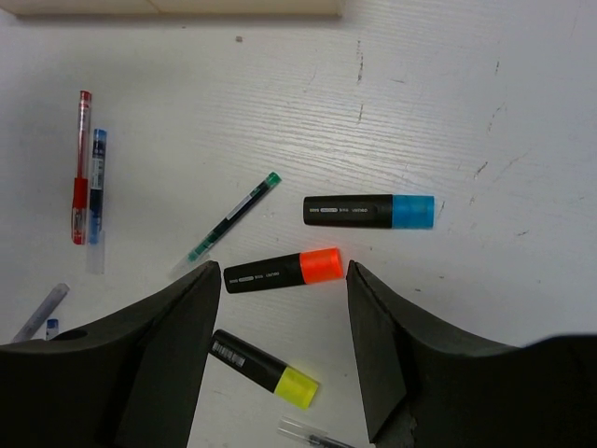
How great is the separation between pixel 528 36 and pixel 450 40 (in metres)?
0.06

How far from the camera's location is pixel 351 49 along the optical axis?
303 mm

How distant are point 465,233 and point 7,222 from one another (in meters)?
0.45

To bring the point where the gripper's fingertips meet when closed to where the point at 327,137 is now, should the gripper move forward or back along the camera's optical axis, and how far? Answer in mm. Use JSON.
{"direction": "forward", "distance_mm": 162}

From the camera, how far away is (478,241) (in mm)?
293

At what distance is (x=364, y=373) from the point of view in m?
0.12

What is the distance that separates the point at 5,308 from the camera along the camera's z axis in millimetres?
392

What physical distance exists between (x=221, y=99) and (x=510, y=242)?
273 mm

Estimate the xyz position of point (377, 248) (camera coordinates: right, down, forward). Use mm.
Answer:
(66, 16, 309)

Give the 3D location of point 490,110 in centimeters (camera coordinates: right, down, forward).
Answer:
(15.0, -9.3, 28.5)

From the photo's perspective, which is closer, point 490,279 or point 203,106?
point 490,279

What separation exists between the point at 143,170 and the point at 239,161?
0.10m

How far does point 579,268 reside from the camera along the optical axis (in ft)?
0.92

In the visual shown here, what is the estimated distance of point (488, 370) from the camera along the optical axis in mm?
45

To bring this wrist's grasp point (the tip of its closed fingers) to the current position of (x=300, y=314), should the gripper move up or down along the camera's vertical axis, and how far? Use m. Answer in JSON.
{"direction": "down", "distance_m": 0.059}

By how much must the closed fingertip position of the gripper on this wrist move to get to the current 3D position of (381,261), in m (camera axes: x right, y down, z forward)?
(0.076, 0.011, 0.159)

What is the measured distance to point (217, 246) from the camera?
1.108ft

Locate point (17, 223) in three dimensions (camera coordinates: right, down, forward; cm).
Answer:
(-29.8, -0.6, 38.2)

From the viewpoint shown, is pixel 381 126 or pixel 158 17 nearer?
pixel 381 126

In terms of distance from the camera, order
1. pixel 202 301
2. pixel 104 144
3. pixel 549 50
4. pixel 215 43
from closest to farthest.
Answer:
1. pixel 202 301
2. pixel 549 50
3. pixel 215 43
4. pixel 104 144

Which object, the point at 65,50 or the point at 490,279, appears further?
the point at 65,50

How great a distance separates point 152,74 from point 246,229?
0.561ft

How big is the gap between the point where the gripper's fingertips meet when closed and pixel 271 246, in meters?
0.18

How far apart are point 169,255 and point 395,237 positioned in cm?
20.9

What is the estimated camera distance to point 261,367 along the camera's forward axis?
1.053 ft

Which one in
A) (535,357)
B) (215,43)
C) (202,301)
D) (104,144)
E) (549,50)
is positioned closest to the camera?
(535,357)

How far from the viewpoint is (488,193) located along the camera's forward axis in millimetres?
289
